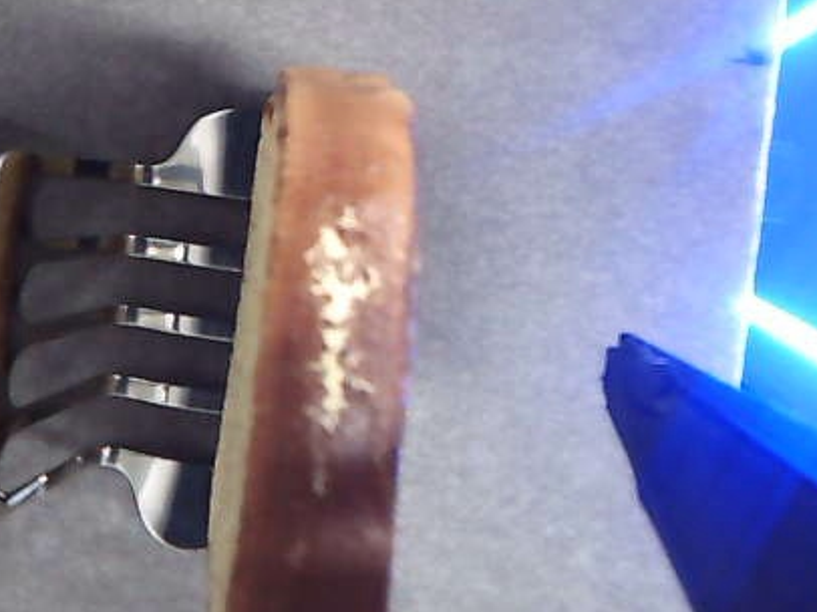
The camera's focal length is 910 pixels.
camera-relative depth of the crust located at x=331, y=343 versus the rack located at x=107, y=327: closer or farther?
Closer

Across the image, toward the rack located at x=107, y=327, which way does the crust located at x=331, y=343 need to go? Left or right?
Left

